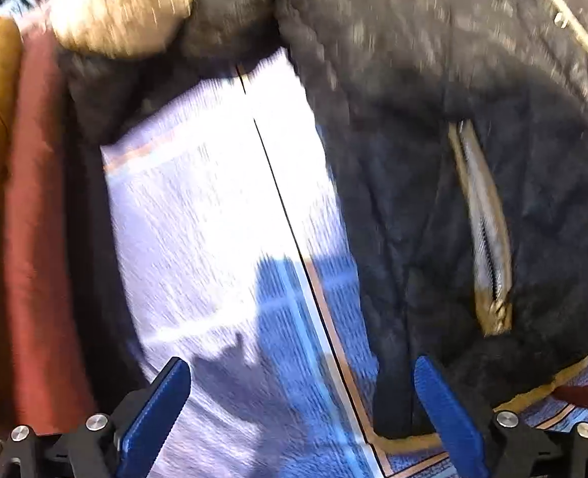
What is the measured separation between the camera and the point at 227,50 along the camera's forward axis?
0.19 metres

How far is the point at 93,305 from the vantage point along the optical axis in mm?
205

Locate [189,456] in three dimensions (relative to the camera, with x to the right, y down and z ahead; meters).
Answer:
(-0.076, 0.151, 0.171)

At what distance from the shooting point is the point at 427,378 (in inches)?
3.73

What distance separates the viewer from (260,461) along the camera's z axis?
6.39 inches

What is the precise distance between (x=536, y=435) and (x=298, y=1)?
24.9cm

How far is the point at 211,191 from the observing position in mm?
205

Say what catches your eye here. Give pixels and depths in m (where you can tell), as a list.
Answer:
- black quilted jacket (531, 143)
- blue checked bed cover (223, 233): 0.197 m

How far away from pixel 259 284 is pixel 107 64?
0.607ft

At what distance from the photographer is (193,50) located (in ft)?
0.61

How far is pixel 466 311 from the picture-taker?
13.9 centimetres

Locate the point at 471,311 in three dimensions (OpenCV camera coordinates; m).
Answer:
(0.092, 0.036, 0.140)

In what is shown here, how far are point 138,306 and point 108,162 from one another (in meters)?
0.13

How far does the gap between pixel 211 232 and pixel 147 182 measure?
73mm

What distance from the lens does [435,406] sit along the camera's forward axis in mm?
85
